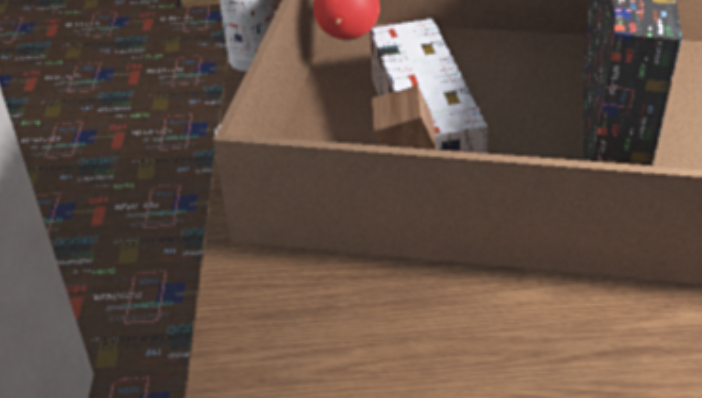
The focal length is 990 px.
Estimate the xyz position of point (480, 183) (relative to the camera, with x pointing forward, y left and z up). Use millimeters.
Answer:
(823, -108, 13)

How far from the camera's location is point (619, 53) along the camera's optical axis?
30.74 inches

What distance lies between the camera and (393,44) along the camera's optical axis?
103.4 cm

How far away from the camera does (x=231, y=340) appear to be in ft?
2.753

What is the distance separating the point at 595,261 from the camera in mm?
856

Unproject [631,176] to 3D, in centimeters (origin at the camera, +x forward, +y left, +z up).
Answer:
(78.7, -22.6, 1.8)

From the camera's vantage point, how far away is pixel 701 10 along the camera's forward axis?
3.609ft

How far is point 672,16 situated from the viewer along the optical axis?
787 mm

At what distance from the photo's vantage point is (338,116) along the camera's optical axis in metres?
1.059

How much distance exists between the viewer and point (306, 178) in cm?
85.7

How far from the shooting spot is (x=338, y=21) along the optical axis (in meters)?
1.017

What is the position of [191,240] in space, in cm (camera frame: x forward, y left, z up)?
(190.9, 30.2, -7.7)
